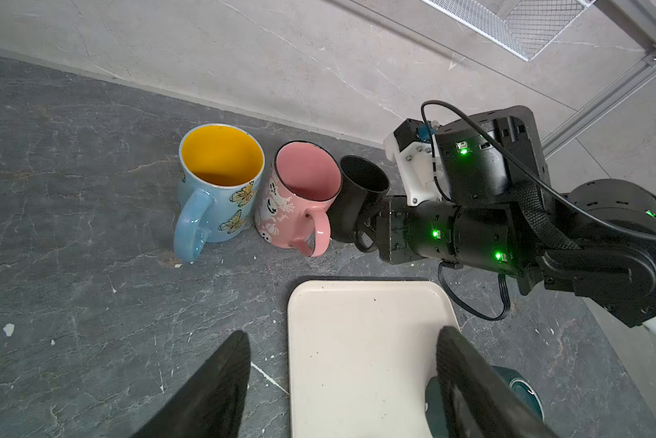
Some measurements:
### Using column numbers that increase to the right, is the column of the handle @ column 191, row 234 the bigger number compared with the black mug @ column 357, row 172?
no

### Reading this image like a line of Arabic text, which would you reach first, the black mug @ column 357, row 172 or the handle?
the black mug

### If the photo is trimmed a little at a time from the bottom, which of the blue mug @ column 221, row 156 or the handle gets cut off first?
the handle

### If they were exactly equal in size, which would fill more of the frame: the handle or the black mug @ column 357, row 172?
the handle

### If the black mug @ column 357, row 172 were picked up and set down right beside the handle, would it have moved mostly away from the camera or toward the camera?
toward the camera

